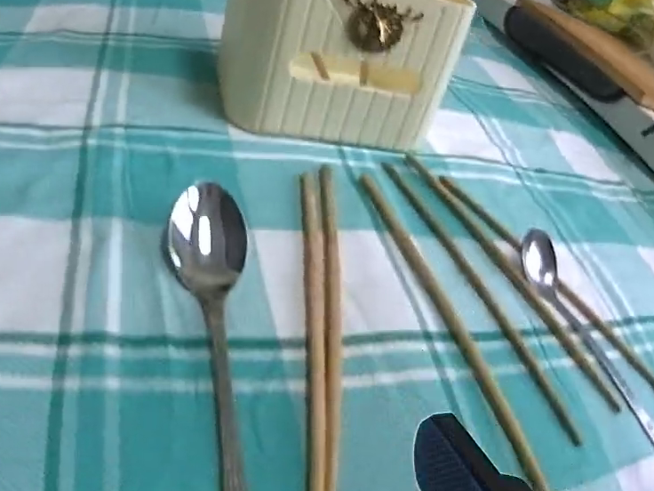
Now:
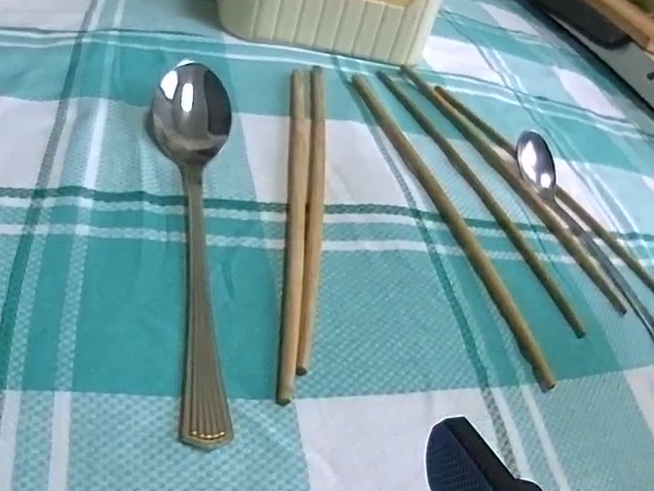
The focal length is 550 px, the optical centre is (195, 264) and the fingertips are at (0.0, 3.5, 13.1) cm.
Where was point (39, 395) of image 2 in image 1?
out of view
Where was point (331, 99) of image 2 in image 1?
[342, 206]
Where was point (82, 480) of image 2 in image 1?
out of view
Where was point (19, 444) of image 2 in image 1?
out of view
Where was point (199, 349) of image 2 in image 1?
out of view
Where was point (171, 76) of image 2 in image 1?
[184, 201]
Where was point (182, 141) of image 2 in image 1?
[203, 277]
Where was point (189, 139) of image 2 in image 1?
[209, 274]
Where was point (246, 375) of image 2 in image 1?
out of view
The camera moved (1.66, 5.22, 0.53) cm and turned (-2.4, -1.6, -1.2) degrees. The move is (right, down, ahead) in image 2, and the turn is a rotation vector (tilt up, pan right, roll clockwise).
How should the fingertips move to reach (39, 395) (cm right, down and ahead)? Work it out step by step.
Same point in image 1: out of view, so can't triangulate
Estimated depth ~ 16.5 cm
Right of the camera ~ -4.9 cm
Down from the camera ~ 4.1 cm
From the fingertips = (right, down, depth) - fingertips = (-4.9, 4.1, 16.5) - (0.0, 3.5, 13.1) = (-4.9, 0.6, 3.4) cm
Between the fingers? no
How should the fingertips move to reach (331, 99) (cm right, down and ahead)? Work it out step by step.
Same point in image 1: (342, 206)
Lens distortion: too large to triangulate
Estimated depth ~ 31.9 cm
Right of the camera ~ 8.4 cm
Down from the camera ~ -10.1 cm
From the fingertips = (right, down, depth) - fingertips = (8.4, -10.1, 31.9) - (0.0, 3.5, 13.1) = (8.4, -13.6, 18.8) cm
Between the fingers? no
